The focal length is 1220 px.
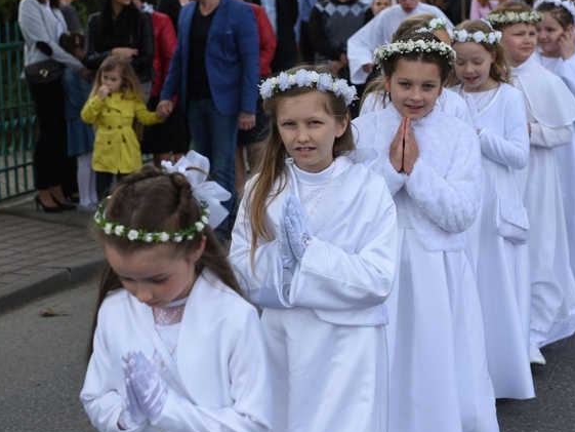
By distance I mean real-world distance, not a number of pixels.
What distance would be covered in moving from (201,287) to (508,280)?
2.66 metres

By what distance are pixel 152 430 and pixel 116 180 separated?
278 inches

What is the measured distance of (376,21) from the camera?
10.1 metres

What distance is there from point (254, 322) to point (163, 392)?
349mm

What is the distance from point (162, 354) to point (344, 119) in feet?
3.90

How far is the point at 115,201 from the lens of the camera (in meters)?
3.21

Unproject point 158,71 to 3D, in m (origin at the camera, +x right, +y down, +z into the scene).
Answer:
(-1.10, -1.24, 10.43)

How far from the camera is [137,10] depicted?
10220 millimetres

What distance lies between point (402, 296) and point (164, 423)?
1750mm

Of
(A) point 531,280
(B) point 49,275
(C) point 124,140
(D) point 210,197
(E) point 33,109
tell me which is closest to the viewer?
(D) point 210,197

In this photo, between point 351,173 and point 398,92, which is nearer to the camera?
point 351,173

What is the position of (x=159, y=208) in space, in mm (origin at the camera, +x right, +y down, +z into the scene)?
(-334, -19, 3181)

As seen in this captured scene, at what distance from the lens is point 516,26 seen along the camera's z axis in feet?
20.7

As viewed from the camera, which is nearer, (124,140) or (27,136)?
(124,140)

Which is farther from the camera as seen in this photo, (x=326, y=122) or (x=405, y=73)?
(x=405, y=73)

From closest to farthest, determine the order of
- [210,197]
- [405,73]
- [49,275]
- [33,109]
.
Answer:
[210,197], [405,73], [49,275], [33,109]

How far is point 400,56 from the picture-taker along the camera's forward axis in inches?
182

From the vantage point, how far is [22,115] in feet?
36.4

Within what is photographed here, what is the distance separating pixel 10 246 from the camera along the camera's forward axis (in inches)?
358

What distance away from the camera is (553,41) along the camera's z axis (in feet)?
24.3

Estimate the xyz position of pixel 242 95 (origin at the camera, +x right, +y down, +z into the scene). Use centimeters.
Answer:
(-34, -90, 915)

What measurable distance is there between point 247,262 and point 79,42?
22.7 feet

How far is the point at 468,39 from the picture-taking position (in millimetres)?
5497
